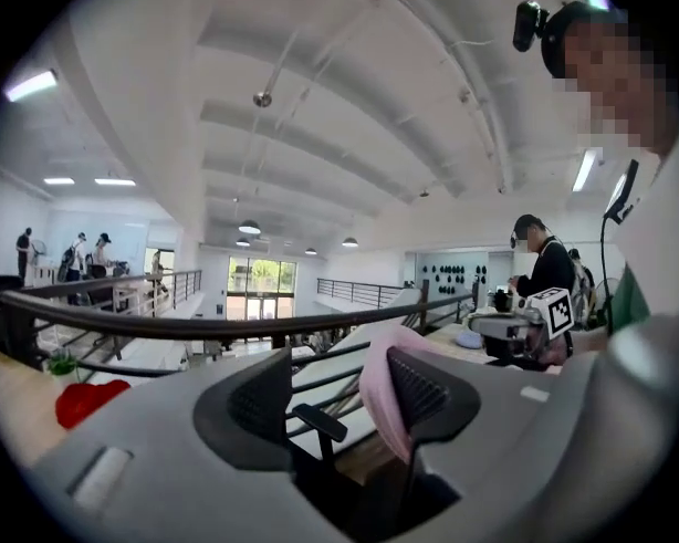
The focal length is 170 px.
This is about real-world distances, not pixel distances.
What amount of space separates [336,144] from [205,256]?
692.1 cm

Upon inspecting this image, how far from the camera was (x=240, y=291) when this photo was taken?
23.103ft

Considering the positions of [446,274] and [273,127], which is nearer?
[273,127]

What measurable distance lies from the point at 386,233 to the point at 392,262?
43.16 inches

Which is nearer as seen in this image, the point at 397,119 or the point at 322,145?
the point at 397,119

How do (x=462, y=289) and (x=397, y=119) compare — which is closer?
(x=397, y=119)

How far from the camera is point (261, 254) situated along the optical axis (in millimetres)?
6977

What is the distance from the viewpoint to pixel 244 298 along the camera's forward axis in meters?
7.11

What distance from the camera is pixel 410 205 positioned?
5211 mm

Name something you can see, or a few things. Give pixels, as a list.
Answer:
- pink cloth (380,396)

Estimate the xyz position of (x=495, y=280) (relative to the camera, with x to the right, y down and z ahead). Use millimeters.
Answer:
(5239, 318, 4353)

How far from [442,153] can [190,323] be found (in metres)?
4.33

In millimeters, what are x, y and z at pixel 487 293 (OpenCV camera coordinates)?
(4986, 770, 4515)

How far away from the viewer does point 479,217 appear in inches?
143.00

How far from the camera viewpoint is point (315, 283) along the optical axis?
7.47 metres

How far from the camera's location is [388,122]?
82.00 inches

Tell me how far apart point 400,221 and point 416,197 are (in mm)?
990

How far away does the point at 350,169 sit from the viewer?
358.0 centimetres
